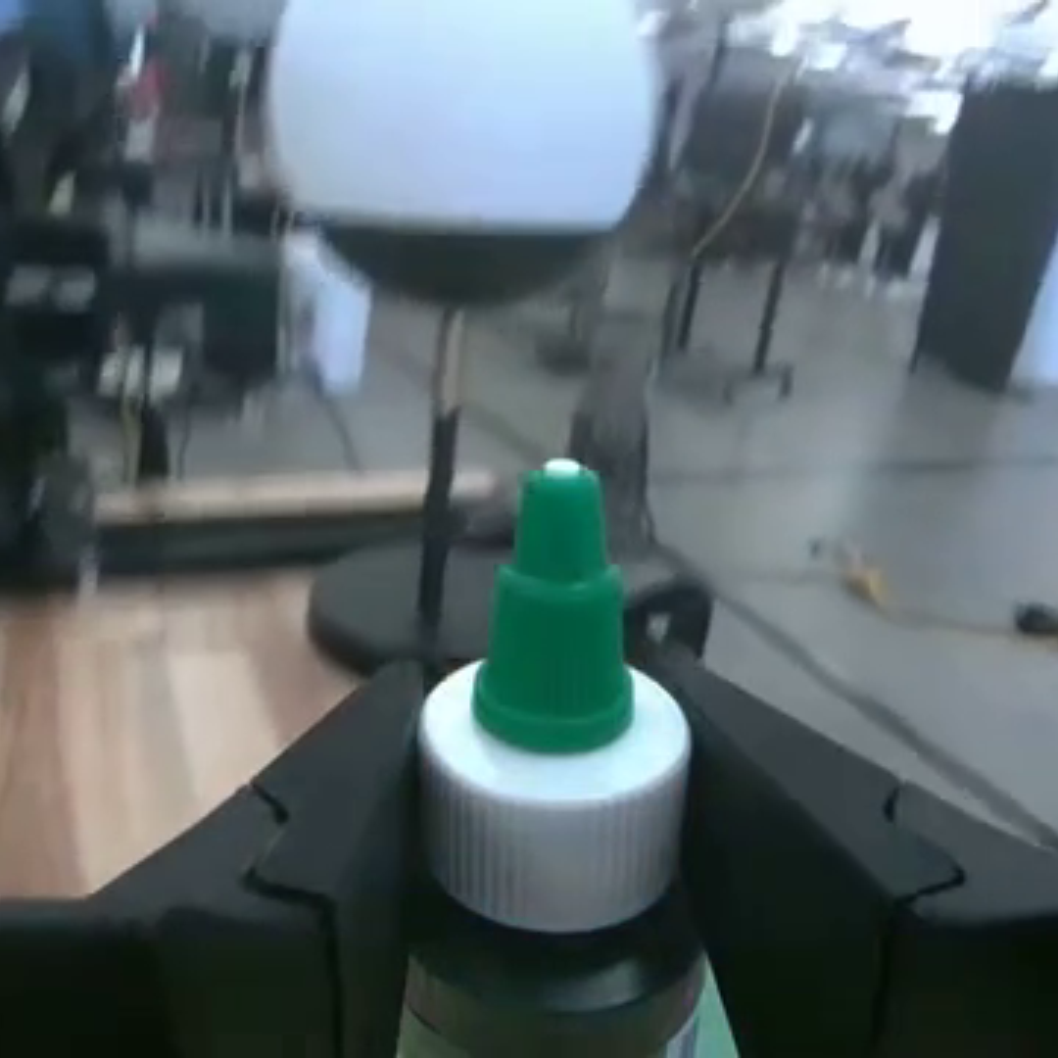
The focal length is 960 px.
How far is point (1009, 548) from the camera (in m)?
3.211
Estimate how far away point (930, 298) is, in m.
4.782
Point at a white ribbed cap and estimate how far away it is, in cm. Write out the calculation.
Location: (548, 824)
Endpoints: (424, 794), (683, 804)
Size in the image = sqrt((683 - 424)**2 + (804 - 794)**2) = 259 px
True size ~ 2.4 cm
Distance = focal length * true size / size in the image = 960 * 2.4 / 259 = 8.9 cm
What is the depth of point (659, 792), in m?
0.086
